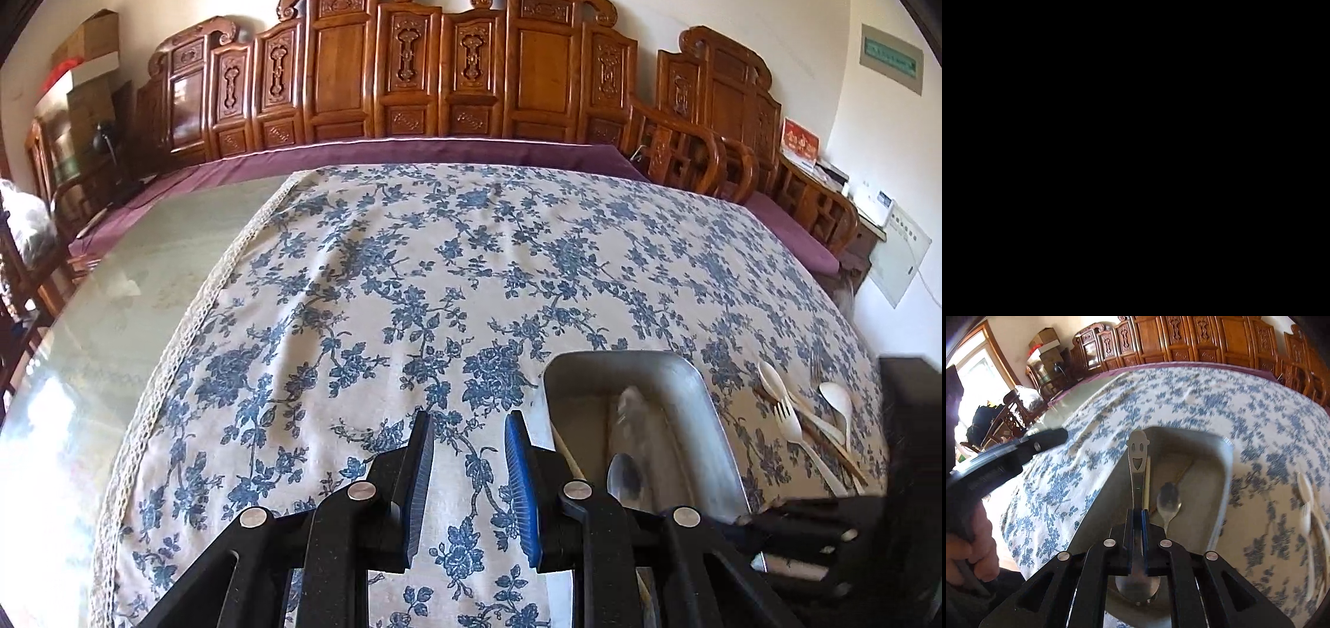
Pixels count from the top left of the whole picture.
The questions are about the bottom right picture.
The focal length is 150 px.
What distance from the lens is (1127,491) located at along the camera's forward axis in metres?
0.19

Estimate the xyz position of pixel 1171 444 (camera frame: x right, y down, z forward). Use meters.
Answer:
(0.048, -0.046, 0.197)

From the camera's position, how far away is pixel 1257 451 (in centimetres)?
17.7

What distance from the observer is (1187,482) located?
188 mm

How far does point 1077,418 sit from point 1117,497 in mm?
356

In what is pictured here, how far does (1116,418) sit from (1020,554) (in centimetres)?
37.3

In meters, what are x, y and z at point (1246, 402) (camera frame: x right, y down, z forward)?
(0.264, -0.183, 0.248)

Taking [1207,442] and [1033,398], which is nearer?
[1207,442]

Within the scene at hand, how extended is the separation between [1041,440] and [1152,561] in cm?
12.1

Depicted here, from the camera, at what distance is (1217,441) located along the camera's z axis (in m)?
0.15

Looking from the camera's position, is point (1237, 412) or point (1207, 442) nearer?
point (1207, 442)

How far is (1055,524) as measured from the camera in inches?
8.28

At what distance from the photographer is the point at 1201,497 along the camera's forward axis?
17.2 centimetres

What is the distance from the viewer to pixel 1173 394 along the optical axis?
1.090ft

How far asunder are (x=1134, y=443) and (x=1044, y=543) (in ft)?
0.73

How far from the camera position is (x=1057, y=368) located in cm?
115.6
